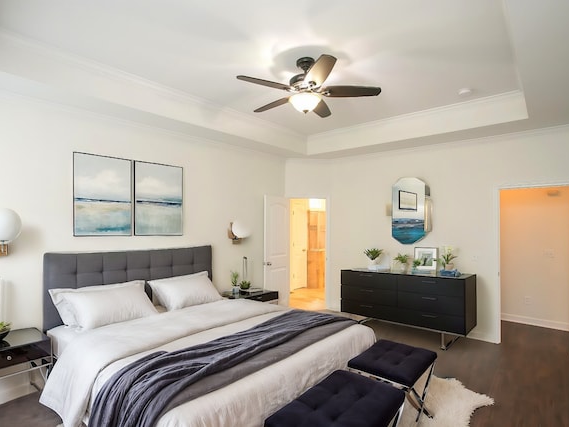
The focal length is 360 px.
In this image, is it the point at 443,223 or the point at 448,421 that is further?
the point at 443,223

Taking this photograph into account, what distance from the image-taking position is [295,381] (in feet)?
7.64

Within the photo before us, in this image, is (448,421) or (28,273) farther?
(28,273)

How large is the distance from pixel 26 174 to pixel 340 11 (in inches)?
119

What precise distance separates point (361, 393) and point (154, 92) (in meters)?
3.34

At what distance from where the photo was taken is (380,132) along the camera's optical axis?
4908mm

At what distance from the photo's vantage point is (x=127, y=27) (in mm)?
2665

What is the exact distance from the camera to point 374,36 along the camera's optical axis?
8.95 feet

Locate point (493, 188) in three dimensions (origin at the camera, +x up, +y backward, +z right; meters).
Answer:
(0.32, -4.65, 2.72)

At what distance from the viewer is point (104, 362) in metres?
2.34

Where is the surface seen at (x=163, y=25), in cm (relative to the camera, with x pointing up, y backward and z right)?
(138, -264, -89)

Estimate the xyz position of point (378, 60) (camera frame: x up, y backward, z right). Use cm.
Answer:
(133, -312, 82)

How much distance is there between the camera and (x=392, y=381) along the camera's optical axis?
8.22 ft

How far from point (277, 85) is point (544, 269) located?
5049mm

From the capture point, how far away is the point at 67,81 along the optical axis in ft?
10.2

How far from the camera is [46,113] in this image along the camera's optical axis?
3405 millimetres

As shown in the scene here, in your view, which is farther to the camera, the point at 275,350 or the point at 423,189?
the point at 423,189

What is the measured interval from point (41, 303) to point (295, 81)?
10.0 ft

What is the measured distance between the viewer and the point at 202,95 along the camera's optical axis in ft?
13.0

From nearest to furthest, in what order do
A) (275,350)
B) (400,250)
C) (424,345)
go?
(275,350)
(424,345)
(400,250)

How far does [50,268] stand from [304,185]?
386 centimetres

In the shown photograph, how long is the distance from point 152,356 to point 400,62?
10.0 ft

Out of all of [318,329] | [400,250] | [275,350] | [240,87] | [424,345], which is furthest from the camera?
[400,250]
